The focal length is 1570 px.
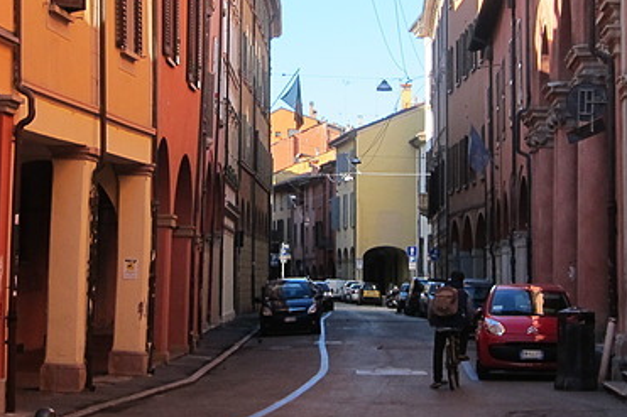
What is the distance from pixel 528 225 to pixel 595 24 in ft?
49.3

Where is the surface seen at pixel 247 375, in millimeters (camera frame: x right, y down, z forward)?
(-1137, 2879, 27136)

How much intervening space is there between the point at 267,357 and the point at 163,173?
5.91 metres

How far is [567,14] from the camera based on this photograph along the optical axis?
34.5 metres

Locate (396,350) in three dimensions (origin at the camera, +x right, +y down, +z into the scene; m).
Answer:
(1.83, 3.13, 34.86)

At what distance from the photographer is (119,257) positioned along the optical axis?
25616 mm

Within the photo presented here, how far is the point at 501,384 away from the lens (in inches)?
1008

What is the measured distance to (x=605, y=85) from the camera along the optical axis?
27.5 metres

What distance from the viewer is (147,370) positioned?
26015 mm

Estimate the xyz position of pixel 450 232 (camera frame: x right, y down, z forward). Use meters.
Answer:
(5.80, 1.00, 66.84)

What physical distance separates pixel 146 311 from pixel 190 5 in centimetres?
751

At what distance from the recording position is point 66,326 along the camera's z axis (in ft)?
71.2

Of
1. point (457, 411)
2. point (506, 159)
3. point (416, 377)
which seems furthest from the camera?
point (506, 159)

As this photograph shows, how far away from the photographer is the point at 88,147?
2173 centimetres

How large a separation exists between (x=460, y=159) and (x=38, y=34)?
44183 mm

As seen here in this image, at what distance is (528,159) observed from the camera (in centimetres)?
4193

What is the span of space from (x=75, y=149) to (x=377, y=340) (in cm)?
1942

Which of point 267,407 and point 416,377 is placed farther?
point 416,377

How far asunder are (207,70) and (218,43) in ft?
17.9

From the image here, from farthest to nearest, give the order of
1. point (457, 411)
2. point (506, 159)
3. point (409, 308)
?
point (409, 308) → point (506, 159) → point (457, 411)

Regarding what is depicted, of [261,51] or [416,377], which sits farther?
[261,51]

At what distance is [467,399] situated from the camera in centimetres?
2196

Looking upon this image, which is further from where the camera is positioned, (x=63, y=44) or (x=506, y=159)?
(x=506, y=159)
